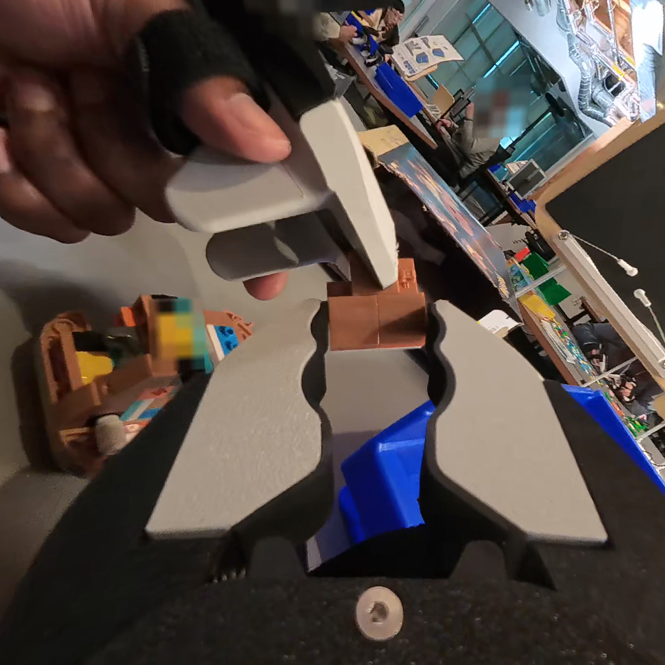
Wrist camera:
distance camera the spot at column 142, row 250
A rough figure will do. 24 centimetres
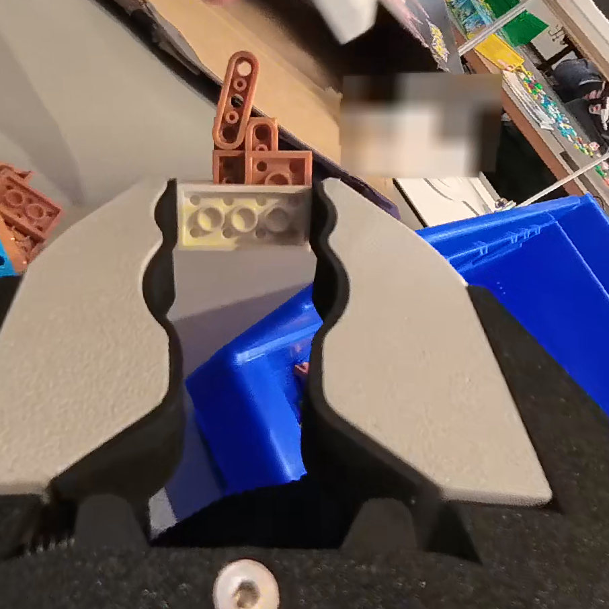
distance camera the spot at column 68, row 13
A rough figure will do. 25 centimetres
